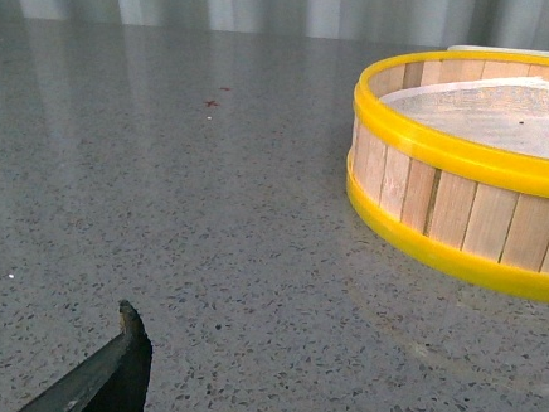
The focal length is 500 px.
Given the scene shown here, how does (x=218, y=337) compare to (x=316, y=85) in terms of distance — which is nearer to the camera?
(x=218, y=337)

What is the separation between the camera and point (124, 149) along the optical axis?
1.245ft

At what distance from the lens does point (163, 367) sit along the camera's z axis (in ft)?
0.62

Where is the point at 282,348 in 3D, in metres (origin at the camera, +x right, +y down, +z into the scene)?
(0.003, 0.057, 0.198)

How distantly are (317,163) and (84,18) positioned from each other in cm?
64.2

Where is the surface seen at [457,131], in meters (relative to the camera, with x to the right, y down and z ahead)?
(0.127, -0.051, 0.343)

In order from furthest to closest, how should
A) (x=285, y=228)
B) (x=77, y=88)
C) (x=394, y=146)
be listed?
(x=77, y=88), (x=285, y=228), (x=394, y=146)

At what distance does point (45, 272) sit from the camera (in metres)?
0.24

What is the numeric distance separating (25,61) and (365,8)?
1.535 feet

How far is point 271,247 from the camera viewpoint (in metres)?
0.26

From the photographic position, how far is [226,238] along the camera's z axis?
0.27 meters

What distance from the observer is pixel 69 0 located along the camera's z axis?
2.695 ft

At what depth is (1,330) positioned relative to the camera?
8.17 inches

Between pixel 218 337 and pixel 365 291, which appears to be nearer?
pixel 218 337

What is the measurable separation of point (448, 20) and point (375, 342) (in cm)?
64.1

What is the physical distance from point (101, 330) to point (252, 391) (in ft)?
0.23

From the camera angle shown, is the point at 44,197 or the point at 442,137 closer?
the point at 442,137

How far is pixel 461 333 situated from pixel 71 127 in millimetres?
342

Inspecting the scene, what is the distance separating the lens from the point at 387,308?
21.9 cm

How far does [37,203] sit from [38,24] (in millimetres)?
637

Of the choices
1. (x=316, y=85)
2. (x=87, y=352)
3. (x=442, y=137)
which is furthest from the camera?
(x=316, y=85)

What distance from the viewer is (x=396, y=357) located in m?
0.19

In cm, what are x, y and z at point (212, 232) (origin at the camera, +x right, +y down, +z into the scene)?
(-3.3, 1.5, 27.5)
